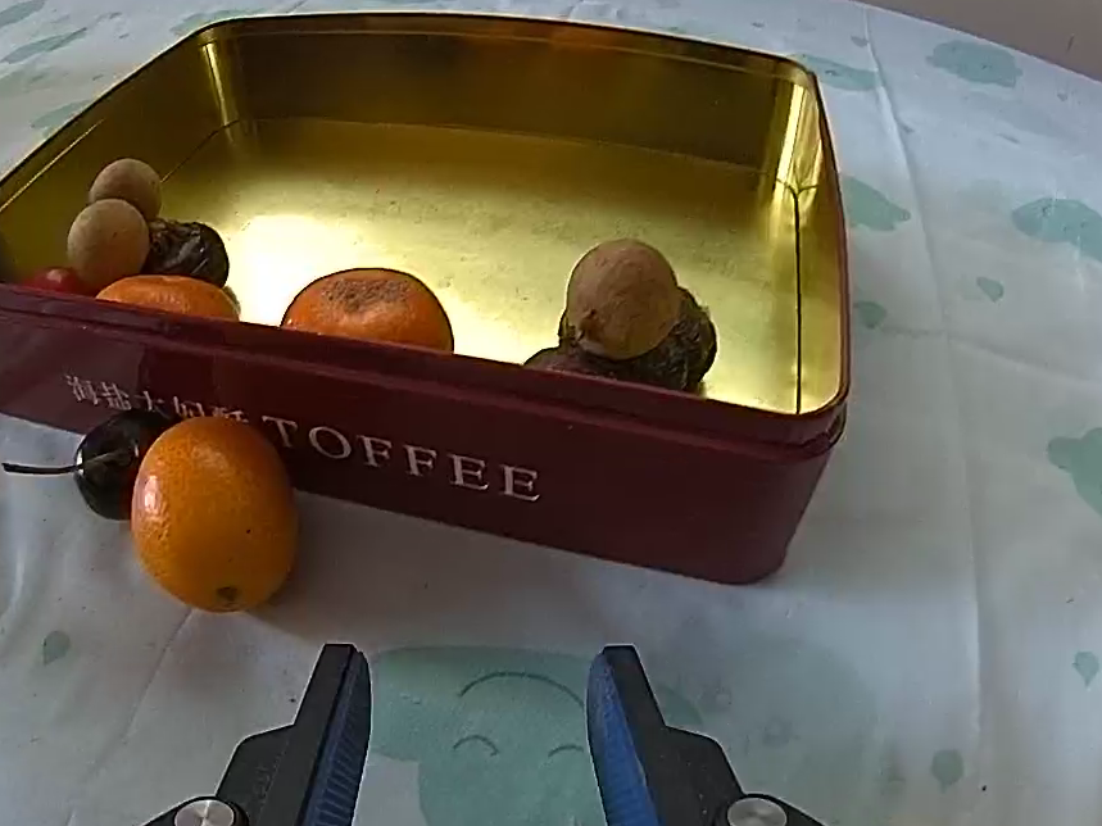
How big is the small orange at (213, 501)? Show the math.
True span: about 3.9 cm
Opposite edges: (213, 417), (213, 611)
Span in pixels = 611 - 417 = 194 px
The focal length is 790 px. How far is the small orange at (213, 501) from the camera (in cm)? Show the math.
Depth = focal length * true span / span in pixels = 790 * 3.9 / 194 = 15.9 cm
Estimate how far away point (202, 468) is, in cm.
14.8
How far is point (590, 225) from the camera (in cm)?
24.8
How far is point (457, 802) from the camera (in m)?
0.137
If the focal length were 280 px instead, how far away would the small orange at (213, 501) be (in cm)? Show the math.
Depth = focal length * true span / span in pixels = 280 * 3.9 / 194 = 5.6 cm
